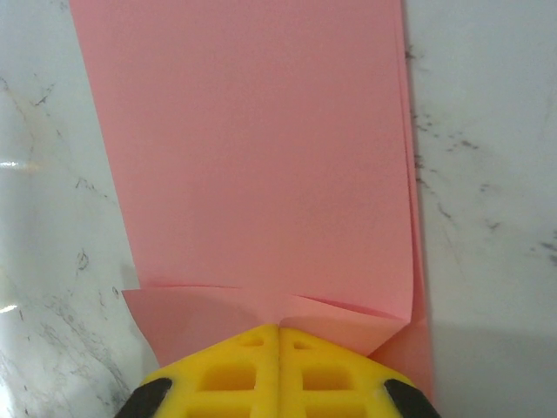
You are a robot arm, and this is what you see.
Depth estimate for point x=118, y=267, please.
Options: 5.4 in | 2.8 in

5.4 in

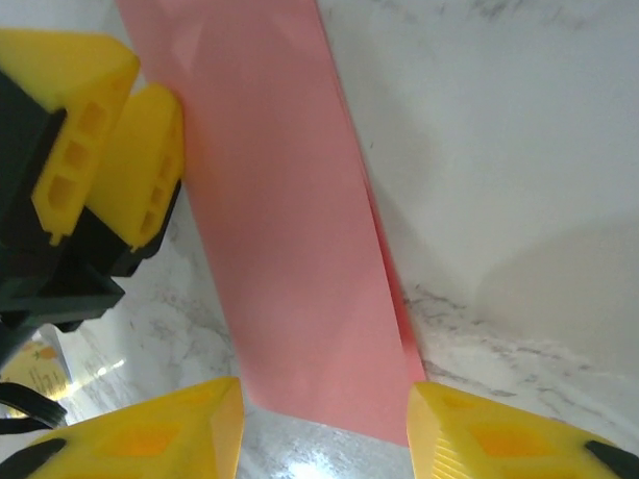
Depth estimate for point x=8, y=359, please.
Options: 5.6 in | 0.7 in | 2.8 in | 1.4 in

5.6 in

